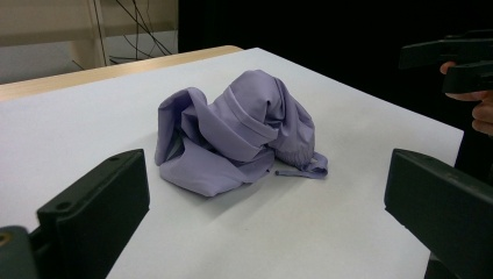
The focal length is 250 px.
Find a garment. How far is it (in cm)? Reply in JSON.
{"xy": [238, 131], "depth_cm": 24.9}
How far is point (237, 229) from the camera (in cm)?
24.1
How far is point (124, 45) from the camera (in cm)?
180.9
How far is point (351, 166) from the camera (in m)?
0.343
